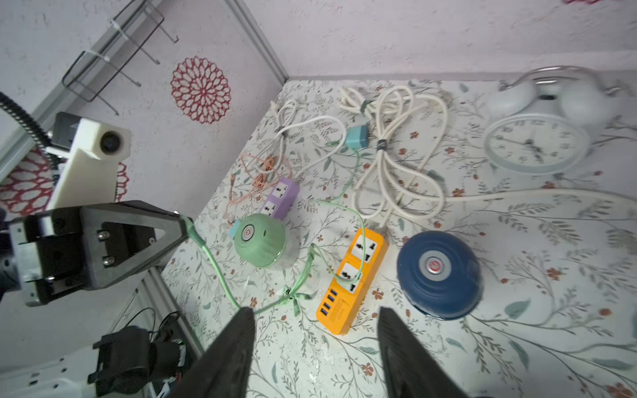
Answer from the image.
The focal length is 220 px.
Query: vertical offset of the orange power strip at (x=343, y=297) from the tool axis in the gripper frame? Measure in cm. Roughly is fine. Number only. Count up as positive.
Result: -20
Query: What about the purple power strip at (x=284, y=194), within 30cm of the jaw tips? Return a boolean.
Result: False
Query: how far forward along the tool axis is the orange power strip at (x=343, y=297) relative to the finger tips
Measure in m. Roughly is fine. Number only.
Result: 0.18
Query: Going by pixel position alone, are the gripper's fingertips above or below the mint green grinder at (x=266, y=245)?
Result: Below
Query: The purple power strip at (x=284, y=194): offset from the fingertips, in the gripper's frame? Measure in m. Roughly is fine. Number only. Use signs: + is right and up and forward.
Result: (-0.08, -0.14, +0.39)
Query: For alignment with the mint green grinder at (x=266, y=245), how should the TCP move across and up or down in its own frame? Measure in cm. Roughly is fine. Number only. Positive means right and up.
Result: (-9, -15)
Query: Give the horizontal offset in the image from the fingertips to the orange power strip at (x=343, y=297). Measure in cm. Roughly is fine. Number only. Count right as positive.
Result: +4
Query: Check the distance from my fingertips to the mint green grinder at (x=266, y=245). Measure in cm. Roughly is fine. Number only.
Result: 30
